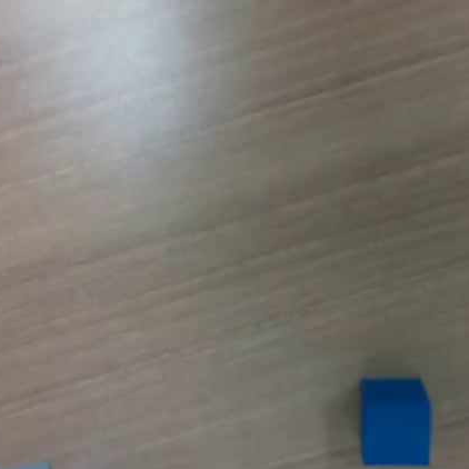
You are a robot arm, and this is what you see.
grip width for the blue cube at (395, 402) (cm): 2.5
